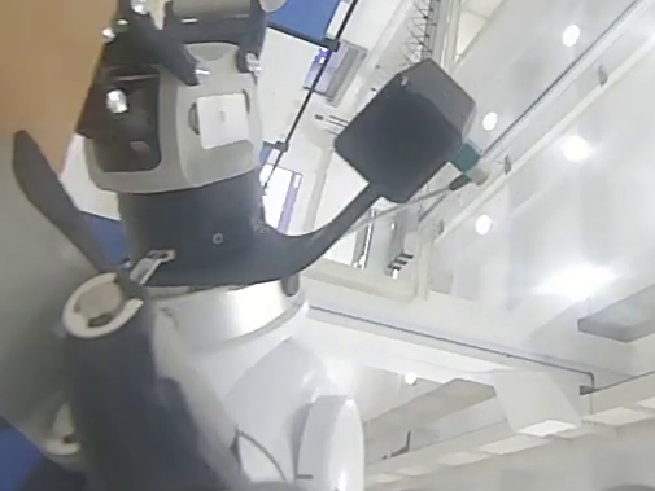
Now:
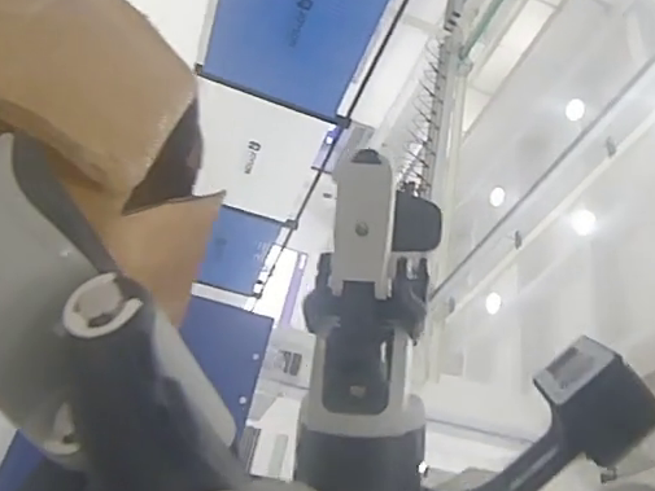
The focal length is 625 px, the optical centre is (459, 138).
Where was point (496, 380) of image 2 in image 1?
[483, 297]
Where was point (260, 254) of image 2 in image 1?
[251, 173]
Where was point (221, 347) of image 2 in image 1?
hidden
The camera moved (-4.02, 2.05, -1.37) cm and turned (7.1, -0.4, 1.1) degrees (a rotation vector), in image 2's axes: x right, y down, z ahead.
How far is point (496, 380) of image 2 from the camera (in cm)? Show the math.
In image 1: (483, 297)
Lens distortion: small
Corrected for the turn = (483, 297) rotated by (-7.1, 0.4, -1.1) degrees = (492, 382)
Parallax in x = 492 − 496 = -4 px, too small to triangulate
Depth by eye ≈ 810.3 cm
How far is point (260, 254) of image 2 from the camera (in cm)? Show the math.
In image 1: (251, 173)
Lens distortion: small
Corrected for the turn = (251, 173) rotated by (-7.1, 0.4, -1.1) degrees = (254, 255)
Parallax in x = 254 − 260 = -6 px, too small to triangulate
Depth by eye ≈ 551.8 cm
